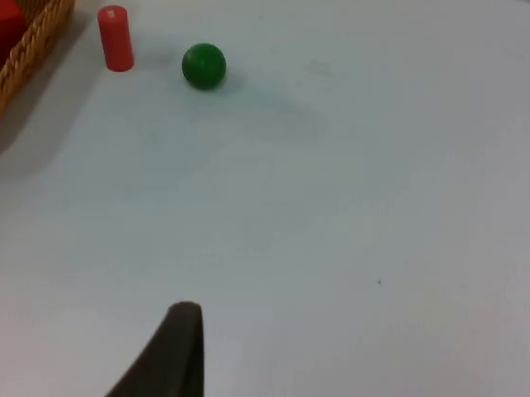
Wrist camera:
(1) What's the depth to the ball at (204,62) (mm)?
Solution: 564 millimetres
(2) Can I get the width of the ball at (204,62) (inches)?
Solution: 1.7 inches
